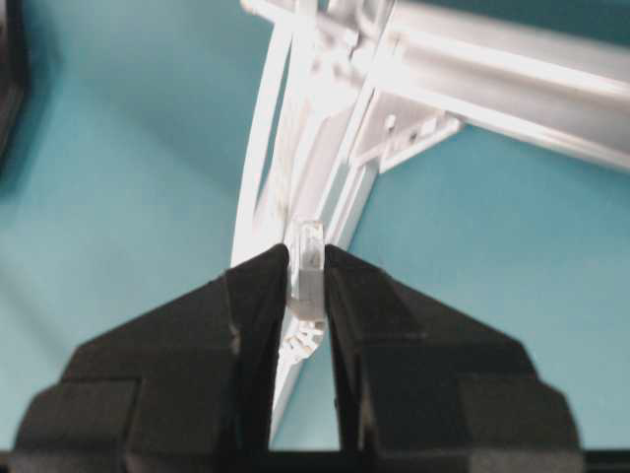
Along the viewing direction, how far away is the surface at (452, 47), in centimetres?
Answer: 21.3
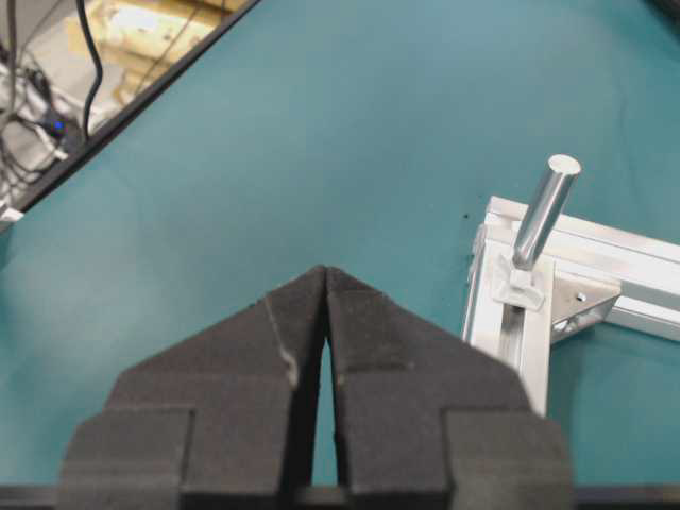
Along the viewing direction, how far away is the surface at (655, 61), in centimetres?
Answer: 49.0
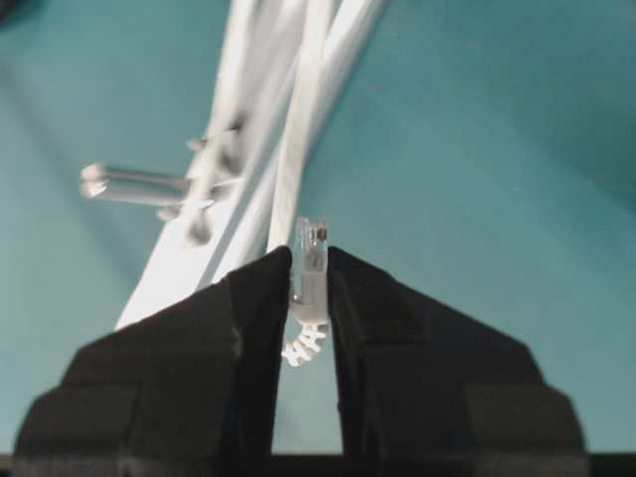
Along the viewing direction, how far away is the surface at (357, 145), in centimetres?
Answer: 25.1
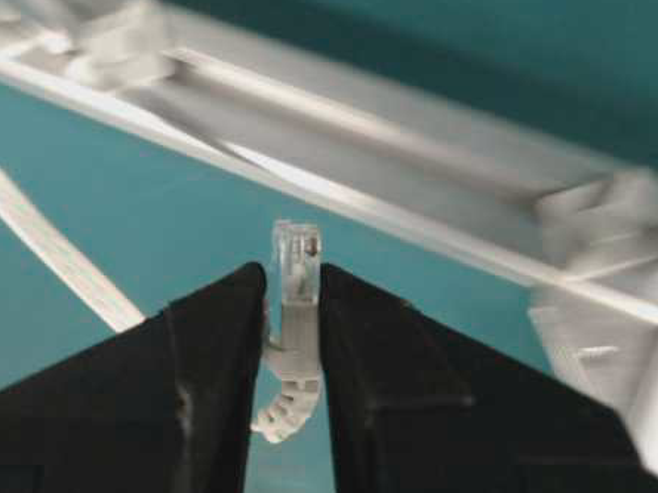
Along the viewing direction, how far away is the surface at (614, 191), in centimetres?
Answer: 21.9
